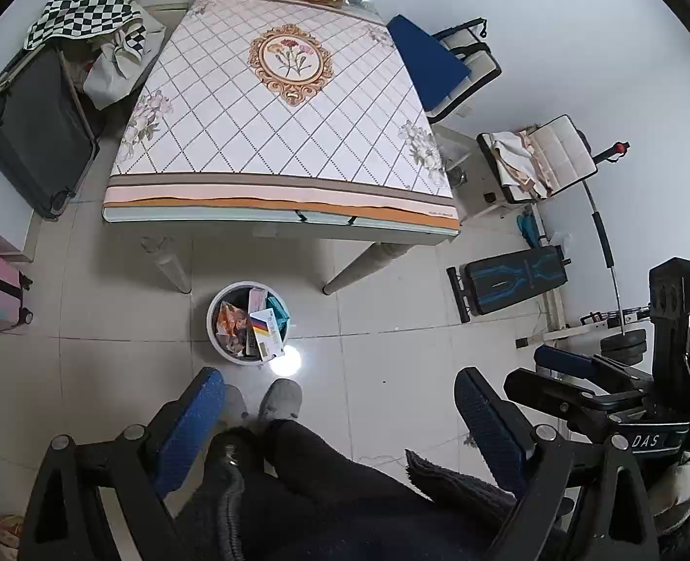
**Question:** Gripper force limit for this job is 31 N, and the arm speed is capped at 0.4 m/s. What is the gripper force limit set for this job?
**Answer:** The gripper force limit is 31 N.

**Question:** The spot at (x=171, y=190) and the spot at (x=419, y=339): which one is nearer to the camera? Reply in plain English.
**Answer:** Looks like the spot at (x=171, y=190).

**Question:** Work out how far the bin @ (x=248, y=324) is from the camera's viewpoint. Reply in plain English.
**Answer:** It's 82.0 centimetres away.

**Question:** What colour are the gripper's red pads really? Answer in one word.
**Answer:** Blue

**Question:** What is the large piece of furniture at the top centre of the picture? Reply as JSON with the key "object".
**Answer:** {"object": "table"}

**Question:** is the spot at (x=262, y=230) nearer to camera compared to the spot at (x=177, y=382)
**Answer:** yes

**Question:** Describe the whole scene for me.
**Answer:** This is an indoor room with a pale tiled floor, seen from above, with a cloth-covered table and a round white container of packets on the floor in front of it. Exercise equipment stands along the right side, and a dark suitcase and a pink one are on the left. A person's dark-clothed legs and shoes show at the bottom, between black gripper parts with blue pads.

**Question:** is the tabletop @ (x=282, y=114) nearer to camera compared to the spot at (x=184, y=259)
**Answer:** yes

